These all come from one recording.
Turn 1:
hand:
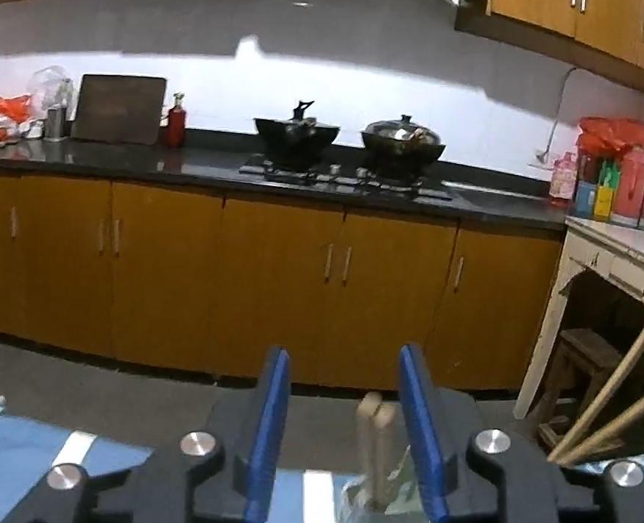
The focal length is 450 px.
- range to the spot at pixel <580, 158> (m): 1.8
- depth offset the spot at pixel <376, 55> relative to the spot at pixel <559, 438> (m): 0.4
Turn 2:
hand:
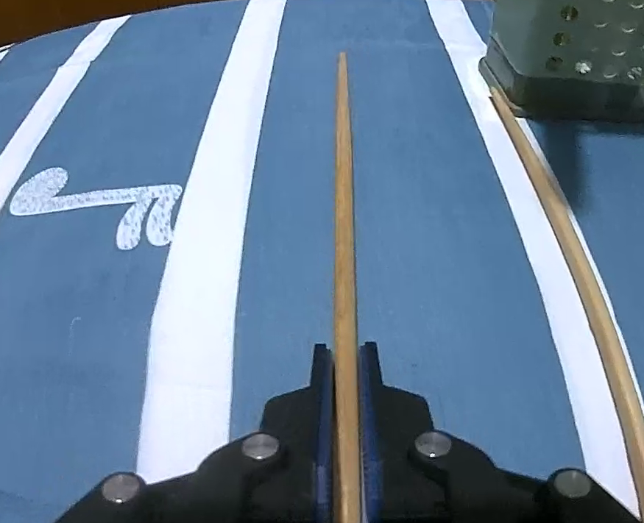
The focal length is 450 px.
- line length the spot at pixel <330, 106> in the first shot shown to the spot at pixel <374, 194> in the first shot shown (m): 0.6
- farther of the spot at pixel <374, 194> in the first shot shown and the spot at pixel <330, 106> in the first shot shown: spot at pixel <330, 106> in the first shot shown
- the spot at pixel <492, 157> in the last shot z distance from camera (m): 0.2
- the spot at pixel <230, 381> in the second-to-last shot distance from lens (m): 1.6
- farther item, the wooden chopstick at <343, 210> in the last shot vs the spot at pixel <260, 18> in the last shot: spot at pixel <260, 18> in the last shot
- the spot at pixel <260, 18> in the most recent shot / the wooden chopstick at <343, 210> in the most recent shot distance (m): 0.2
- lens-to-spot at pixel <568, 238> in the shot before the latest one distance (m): 1.4
